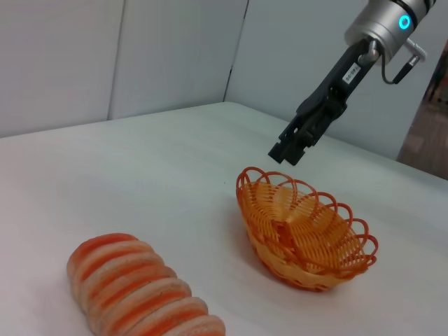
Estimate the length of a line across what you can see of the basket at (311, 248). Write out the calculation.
Actual size: about 12.2 cm
Opposite edges: (239, 205), (368, 267)
Size in the image = sqrt((368 - 239)^2 + (267 - 205)^2) = 143 px
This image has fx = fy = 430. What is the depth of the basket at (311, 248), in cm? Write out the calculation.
Distance = focal length * actual size / size in the image = 430 * 12.2 / 143 = 36.7 cm
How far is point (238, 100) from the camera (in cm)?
90.3
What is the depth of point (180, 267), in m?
0.34
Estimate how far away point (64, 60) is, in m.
0.50
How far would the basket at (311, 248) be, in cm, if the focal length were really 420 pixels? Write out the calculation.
Distance = focal length * actual size / size in the image = 420 * 12.2 / 143 = 35.8 cm
